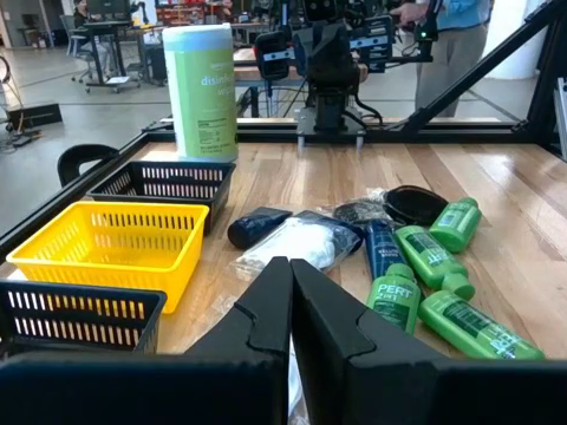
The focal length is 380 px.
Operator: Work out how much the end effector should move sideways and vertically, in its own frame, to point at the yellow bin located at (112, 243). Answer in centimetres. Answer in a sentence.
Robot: To center the yellow bin located at (112, 243) on the tool axis, the gripper moves 17 cm left and 12 cm down.
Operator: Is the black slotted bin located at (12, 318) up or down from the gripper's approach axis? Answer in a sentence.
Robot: To aim directly at the black slotted bin located at (12, 318), the end effector must shift, in its own frame, down.
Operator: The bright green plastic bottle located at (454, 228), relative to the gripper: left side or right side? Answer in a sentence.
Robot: It's right for the bright green plastic bottle located at (454, 228).
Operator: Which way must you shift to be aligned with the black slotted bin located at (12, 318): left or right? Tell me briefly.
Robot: Going by the photo, left.
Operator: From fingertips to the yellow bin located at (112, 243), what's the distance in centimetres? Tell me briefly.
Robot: 35 cm from the fingertips.
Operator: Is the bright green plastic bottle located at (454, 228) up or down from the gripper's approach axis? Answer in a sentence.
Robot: To aim directly at the bright green plastic bottle located at (454, 228), the end effector must shift, in its own frame, down.
